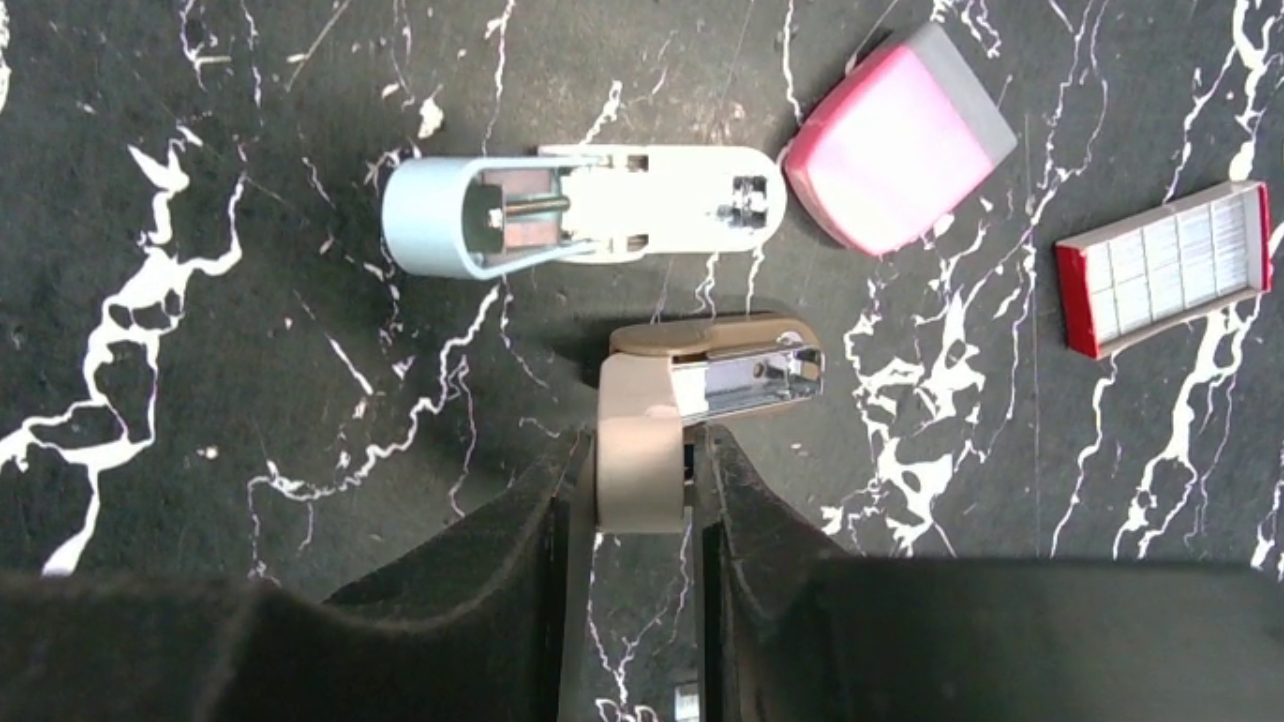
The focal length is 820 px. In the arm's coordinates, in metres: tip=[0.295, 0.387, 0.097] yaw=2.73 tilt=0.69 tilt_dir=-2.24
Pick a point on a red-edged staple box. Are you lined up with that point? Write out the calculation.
Red-edged staple box: at (1166, 265)
Going straight down, the gripper lands at: (642, 443)
Offset right in the image: about 0.182 m
Offset up in the image: about 0.021 m
Image right, in the arm's axes = (cos(yaw), sin(yaw)) = (cos(2.73), sin(2.73)) = (-0.916, 0.400)
Image up, in the arm's axes = (-sin(yaw), cos(yaw)) = (-0.400, -0.916)
Move = offset right * image right + offset up * image up = 0.182 * (-0.916, 0.400) + 0.021 * (-0.400, -0.916) = (-0.175, 0.054) m
New position = tip + move = (0.295, 0.387) + (-0.175, 0.054) = (0.120, 0.441) m
Distance to move = sqrt((-0.175)^2 + 0.054^2) = 0.183 m
Lined up (within 0.02 m)? 0.183 >= 0.02, so no
